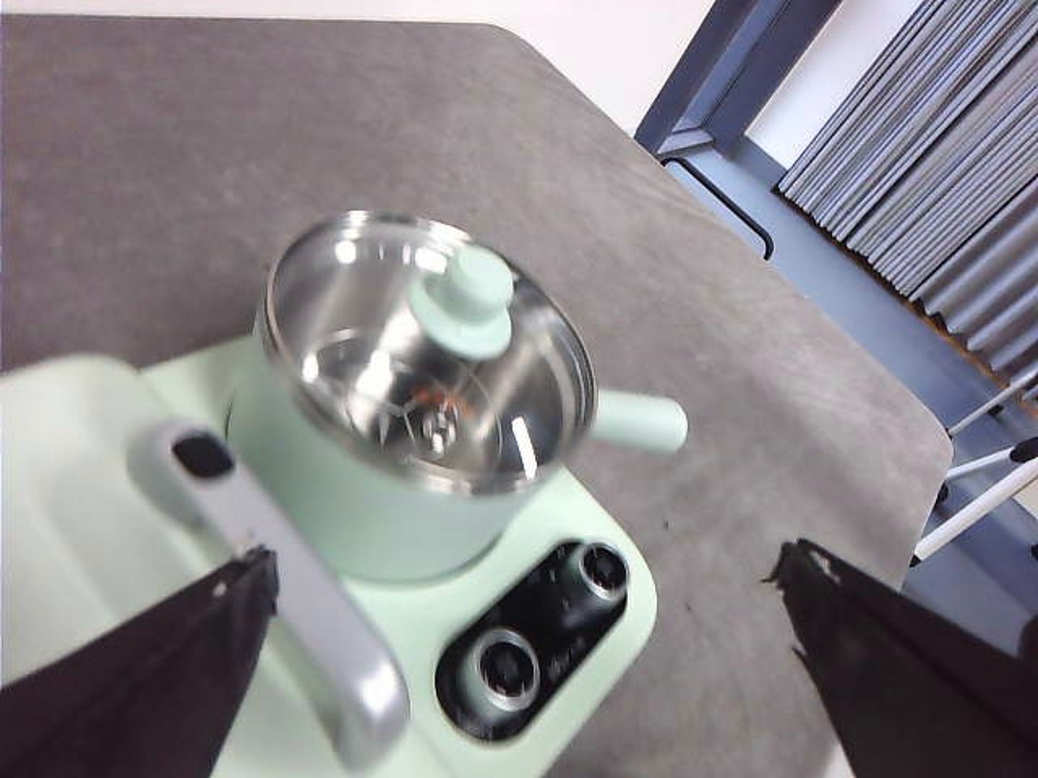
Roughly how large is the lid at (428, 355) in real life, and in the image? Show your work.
Real span ≈ 15.3 cm
Edge pixels: (292, 247), (560, 460)
Span in pixels = √((560 − 292)² + (460 − 247)²) = 342 px
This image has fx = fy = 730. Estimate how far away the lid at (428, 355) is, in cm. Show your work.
Distance from the camera = focal length × real span ÷ span in pixels = 730 × 15.3 ÷ 342 = 32.7 cm
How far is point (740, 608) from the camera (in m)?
0.522
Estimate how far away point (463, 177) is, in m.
0.715
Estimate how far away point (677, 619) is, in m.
0.489
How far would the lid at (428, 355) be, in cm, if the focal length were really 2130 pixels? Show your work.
Distance from the camera = focal length × real span ÷ span in pixels = 2130 × 15.3 ÷ 342 = 95.3 cm
